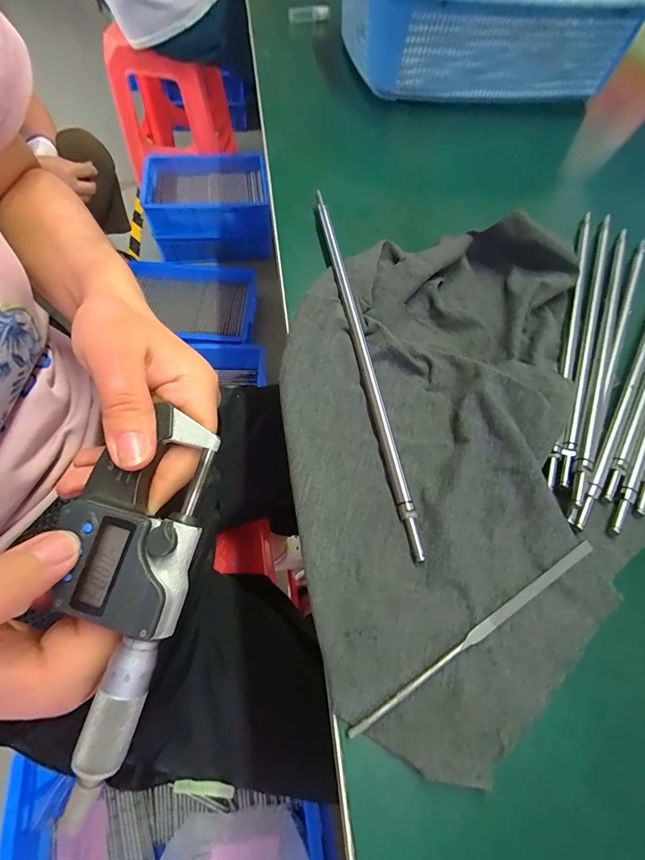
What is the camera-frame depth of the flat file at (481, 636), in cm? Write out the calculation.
Edges: (348, 738), (590, 544)
Physical size parallel to the image plane ≈ 13.3 cm
Apparent size = √((590 − 348)² + (738 − 544)²) = 310 px
Focal length ≈ 370 px
Distance from the camera = focal length × physical size / apparent size = 370 × 13.3 / 310 = 15.9 cm
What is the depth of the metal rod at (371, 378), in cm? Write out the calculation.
Edges: (317, 193), (420, 562)
Physical size parallel to the image plane ≈ 23.7 cm
Apparent size = √((420 − 317)² + (562 − 193)²) = 383 px
Distance from the camera = focal length × physical size / apparent size = 370 × 23.7 / 383 = 22.9 cm
